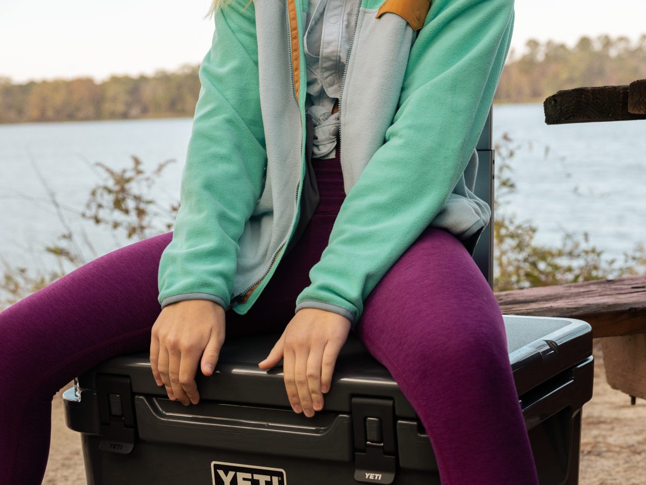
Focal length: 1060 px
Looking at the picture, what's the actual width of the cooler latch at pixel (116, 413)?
0.2 feet
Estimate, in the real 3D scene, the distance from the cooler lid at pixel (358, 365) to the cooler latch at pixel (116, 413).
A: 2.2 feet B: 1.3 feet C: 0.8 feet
B
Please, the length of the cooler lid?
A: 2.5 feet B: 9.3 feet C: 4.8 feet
A
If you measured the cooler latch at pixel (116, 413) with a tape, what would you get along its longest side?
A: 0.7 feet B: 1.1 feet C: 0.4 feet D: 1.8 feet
C
